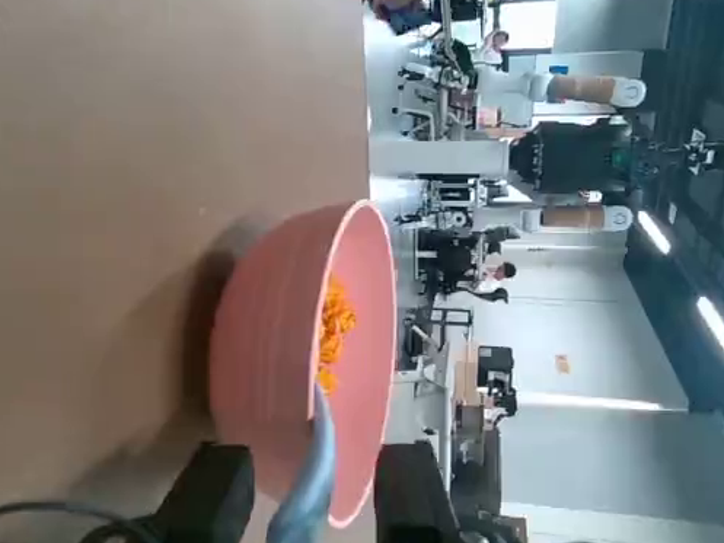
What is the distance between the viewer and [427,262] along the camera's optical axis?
7074 millimetres

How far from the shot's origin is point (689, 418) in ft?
19.798

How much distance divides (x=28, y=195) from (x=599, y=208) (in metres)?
2.080

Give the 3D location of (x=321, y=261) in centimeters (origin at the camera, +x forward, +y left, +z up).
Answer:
(18.7, 1.4, 0.3)

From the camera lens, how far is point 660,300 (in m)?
7.627

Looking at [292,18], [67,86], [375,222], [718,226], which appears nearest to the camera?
[67,86]

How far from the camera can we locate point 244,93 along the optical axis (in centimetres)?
24.9

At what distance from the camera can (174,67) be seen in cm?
19.4

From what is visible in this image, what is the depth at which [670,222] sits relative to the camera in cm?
749.9

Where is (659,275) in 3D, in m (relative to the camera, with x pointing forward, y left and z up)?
(7.676, -4.040, -0.063)

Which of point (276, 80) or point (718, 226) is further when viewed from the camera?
point (718, 226)

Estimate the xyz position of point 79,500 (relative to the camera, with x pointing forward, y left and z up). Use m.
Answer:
(0.152, 0.078, -0.064)

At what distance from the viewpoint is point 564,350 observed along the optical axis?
713.3 centimetres

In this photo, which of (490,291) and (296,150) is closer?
(296,150)

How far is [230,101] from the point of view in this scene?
23.8 centimetres

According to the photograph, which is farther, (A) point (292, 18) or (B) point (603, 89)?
(B) point (603, 89)

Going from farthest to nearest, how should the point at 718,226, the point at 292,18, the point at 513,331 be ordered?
the point at 513,331 > the point at 718,226 > the point at 292,18

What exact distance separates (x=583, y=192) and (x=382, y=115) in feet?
8.816

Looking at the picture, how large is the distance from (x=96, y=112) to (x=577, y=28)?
8.531 meters

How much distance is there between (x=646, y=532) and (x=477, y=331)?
126.78 inches

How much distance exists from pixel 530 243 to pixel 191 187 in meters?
9.068

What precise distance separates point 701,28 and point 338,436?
8331mm

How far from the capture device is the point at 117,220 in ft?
0.545
